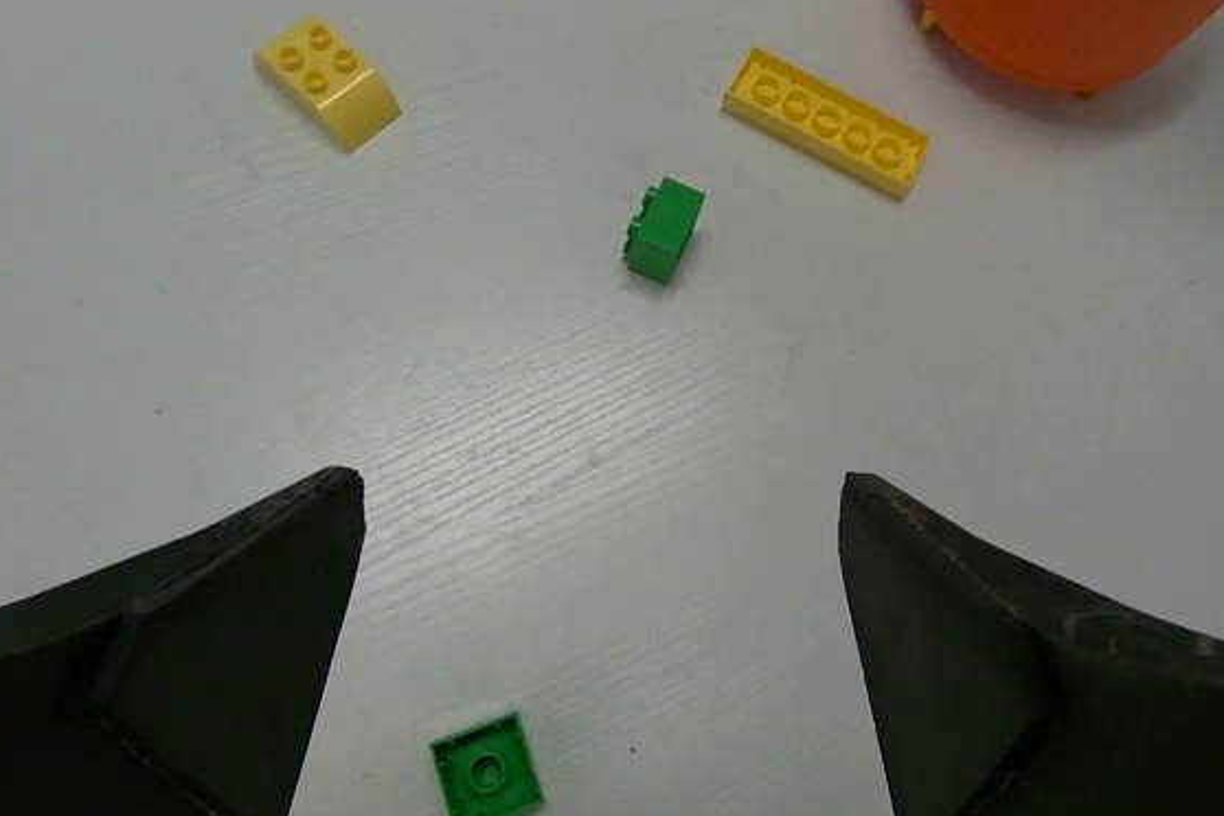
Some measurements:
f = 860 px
Would the test x < width / 2 evaluate to true for the long yellow plate at (823,119)?
no
To get the small yellow brick at (330,80) more centred, should the arm rotate the camera a bit left?
yes
If paint floods the photo upward from the bottom, does the green brick at (661,229) stay clear of it longer than the flat green square?
yes
